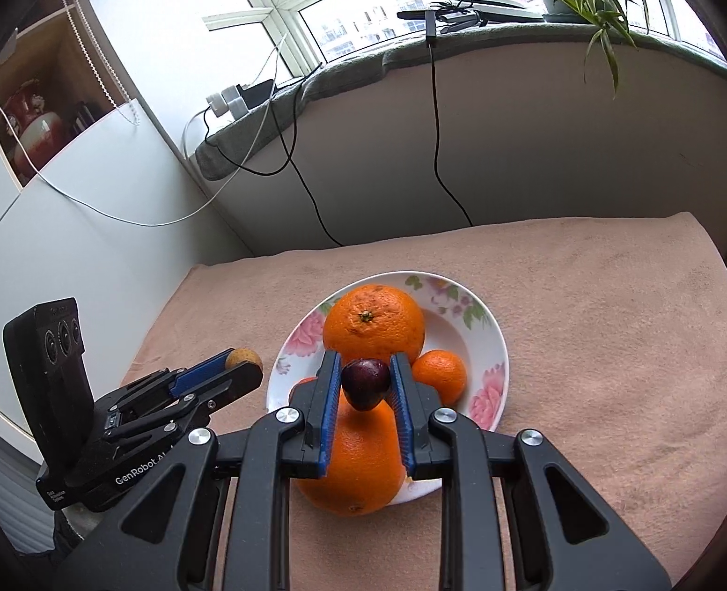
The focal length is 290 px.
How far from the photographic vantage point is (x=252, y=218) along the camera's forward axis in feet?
1.843

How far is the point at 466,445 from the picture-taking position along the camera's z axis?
67mm

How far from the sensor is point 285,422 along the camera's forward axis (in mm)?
75

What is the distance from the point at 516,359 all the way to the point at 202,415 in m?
0.200

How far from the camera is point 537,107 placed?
249mm

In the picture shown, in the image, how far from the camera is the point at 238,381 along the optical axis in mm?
153

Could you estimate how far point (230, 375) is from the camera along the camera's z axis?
0.492 feet

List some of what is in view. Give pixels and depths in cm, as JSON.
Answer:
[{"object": "dark red plum", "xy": [365, 383], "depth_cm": 11.7}, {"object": "plate", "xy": [493, 348], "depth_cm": 16.5}, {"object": "brown fruit", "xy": [241, 356], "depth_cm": 17.1}]

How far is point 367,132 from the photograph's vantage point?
348 millimetres

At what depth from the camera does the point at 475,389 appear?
161mm

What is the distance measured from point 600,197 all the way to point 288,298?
1.517 feet

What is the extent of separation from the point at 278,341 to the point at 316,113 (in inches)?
12.14

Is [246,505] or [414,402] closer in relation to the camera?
[246,505]

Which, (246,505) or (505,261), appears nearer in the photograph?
(246,505)

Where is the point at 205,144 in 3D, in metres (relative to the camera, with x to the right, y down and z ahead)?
(-0.298, -0.282, 0.430)

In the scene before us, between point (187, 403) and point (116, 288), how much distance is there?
42.8 centimetres

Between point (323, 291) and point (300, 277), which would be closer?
point (323, 291)

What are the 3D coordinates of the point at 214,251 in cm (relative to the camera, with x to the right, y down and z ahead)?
(-33.0, -9.5, 57.2)
